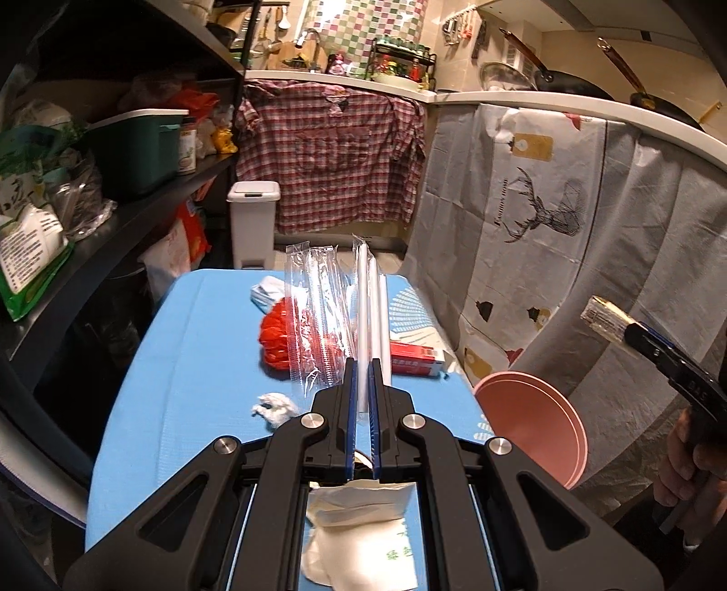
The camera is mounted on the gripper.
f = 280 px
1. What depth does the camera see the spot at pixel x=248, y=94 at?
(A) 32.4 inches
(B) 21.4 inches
(A) 32.4 inches
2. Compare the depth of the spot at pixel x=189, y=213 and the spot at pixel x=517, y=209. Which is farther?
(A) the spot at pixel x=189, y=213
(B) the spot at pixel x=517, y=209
(A) the spot at pixel x=189, y=213
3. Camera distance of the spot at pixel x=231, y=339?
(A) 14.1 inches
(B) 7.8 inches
(A) 14.1 inches
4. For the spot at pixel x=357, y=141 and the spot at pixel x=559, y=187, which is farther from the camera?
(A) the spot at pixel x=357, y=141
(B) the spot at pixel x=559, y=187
(A) the spot at pixel x=357, y=141
